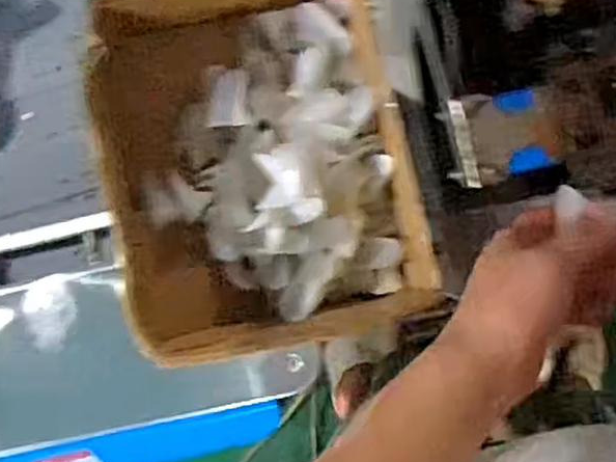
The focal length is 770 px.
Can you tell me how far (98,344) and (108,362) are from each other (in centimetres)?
2.8

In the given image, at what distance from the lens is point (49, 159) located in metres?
0.848

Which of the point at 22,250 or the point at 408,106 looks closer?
the point at 408,106

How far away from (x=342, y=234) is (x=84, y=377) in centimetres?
32.6

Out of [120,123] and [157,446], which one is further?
[157,446]

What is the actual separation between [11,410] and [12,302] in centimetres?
12.7

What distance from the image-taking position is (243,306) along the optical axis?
720mm

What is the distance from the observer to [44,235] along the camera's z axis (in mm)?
865

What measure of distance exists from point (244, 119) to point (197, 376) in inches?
12.23

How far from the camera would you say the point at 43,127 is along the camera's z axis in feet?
2.746

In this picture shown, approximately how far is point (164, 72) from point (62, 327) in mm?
278

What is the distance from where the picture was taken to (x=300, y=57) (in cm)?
69.3

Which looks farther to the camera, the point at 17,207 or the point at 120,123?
the point at 17,207

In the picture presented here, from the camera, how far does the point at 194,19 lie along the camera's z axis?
2.189 ft

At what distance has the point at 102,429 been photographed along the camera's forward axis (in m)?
0.844

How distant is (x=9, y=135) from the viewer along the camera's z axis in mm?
832

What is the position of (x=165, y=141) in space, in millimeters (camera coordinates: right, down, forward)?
(-126, -79, 670)

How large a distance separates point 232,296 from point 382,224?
0.503 ft

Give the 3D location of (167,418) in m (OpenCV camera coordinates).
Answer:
(-0.159, 0.210, 0.875)

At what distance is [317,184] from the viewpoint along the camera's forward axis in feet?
2.137

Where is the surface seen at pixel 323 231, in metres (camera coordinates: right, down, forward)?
(0.013, -0.001, 0.684)
